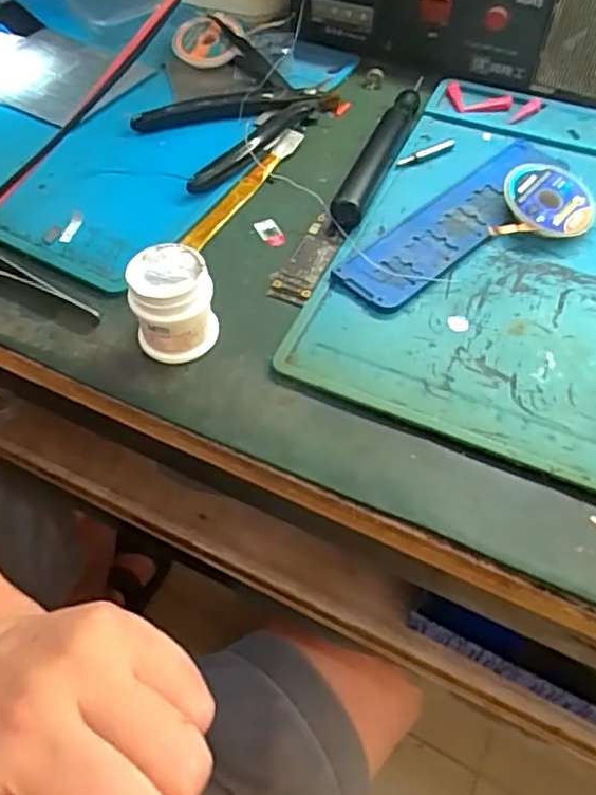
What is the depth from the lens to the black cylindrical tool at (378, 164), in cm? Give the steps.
Opposite edges: (421, 77), (336, 229)
Actual size across the line of sight ≈ 9.4 cm
Size in the image = sqrt((421 - 336)^2 + (229 - 77)^2) = 174 px
Focal length ≈ 670 px
Distance = focal length * actual size / size in the image = 670 * 9.4 / 174 = 36.2 cm
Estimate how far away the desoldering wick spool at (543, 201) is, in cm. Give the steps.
Opposite edges: (503, 200), (595, 200)
Actual size across the line of sight ≈ 4.4 cm
Size in the image = 595 - 503 = 92 px
Distance = focal length * actual size / size in the image = 670 * 4.4 / 92 = 32.0 cm
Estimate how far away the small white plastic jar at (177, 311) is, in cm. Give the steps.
Opposite edges: (171, 243), (171, 364)
Actual size across the line of sight ≈ 5.1 cm
Size in the image = 364 - 243 = 121 px
Distance = focal length * actual size / size in the image = 670 * 5.1 / 121 = 28.2 cm
